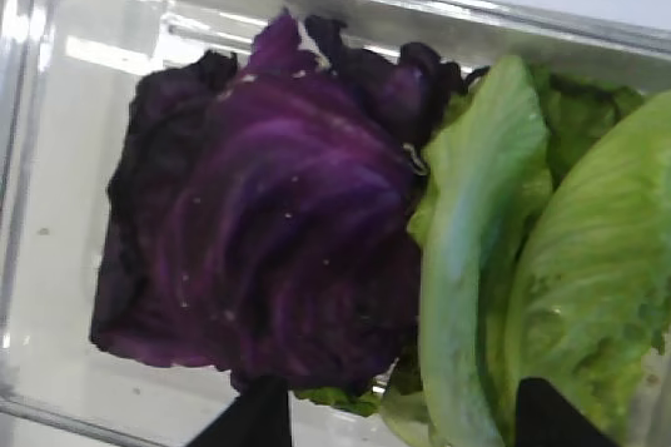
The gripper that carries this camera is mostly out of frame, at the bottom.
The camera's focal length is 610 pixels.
[request] How far past the fingertips, in the pointing direction, is the light green crinkled lettuce leaf at (616,243)?
(A) 42 mm
(B) 30 mm
(C) 21 mm
[reply] A
[request] Which direction, left or right, aligns the end effector with the light green crinkled lettuce leaf at (616,243)?
(A) left
(B) right
[reply] B
